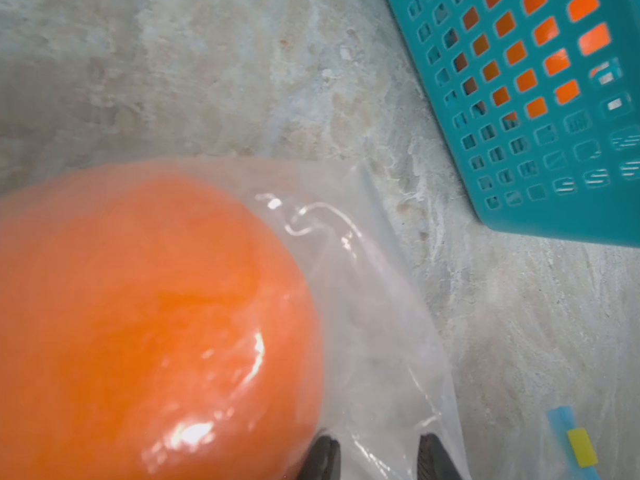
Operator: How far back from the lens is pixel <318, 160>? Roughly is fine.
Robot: around 6 inches
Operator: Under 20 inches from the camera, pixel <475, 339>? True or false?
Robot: true
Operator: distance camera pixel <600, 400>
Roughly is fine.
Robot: around 9 inches
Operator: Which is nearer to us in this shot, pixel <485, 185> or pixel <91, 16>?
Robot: pixel <91, 16>
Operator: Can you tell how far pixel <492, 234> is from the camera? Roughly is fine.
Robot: around 8 inches
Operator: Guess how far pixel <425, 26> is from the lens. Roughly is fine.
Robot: around 6 inches
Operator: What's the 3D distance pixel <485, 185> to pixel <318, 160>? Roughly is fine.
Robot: around 3 inches
